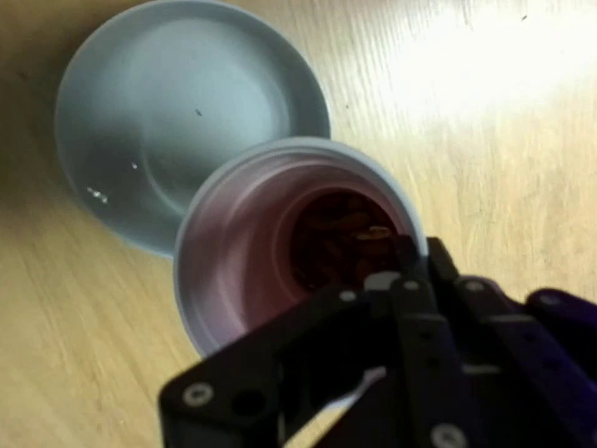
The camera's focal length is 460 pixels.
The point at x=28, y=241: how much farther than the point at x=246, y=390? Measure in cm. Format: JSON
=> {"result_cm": 28.1}
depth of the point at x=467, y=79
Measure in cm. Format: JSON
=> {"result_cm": 36.9}
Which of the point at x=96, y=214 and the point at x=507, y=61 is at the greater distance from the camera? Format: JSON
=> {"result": "point at x=507, y=61"}
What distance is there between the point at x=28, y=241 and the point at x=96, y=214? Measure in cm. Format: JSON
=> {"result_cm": 9.5}
